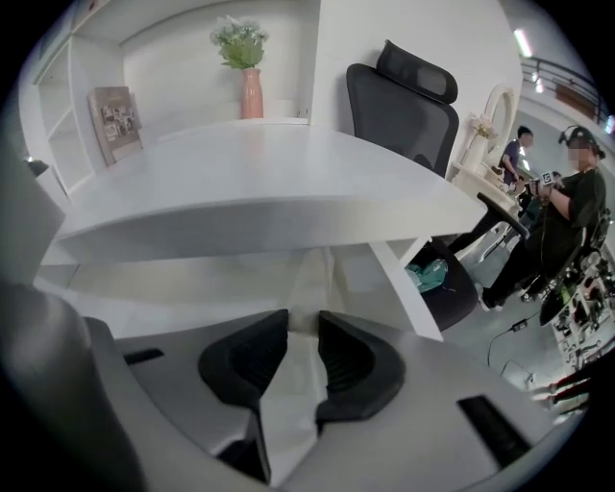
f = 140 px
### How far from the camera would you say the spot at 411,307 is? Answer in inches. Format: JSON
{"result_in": 2.4}

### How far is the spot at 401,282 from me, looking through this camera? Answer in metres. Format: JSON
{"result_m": 0.072}

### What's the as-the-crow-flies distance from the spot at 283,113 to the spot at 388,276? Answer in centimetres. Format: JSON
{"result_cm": 58.7}

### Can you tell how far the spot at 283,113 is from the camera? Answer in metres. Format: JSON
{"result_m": 0.408}

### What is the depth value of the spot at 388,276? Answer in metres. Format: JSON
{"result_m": 0.076}

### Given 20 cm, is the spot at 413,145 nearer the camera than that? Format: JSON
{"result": false}

